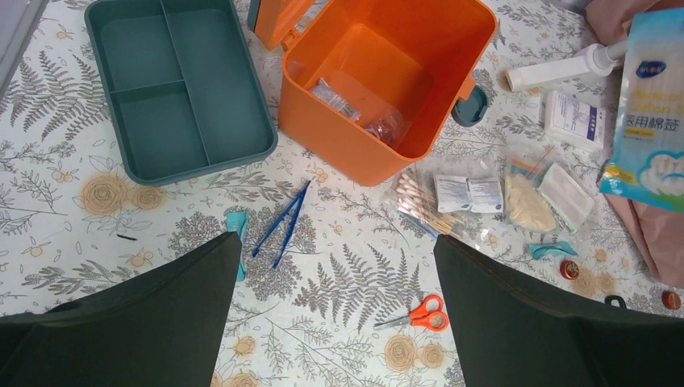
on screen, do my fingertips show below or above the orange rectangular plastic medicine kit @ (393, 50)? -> below
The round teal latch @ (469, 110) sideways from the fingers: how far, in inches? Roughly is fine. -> right: 5in
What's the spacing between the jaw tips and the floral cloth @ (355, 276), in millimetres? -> 264mm
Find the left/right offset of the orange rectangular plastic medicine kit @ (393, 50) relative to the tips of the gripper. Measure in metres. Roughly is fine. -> right: 0.07m
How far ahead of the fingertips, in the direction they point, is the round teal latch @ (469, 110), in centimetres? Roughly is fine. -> 22cm
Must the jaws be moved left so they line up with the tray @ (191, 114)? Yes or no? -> yes
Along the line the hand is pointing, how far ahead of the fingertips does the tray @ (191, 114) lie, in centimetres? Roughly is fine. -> 24cm
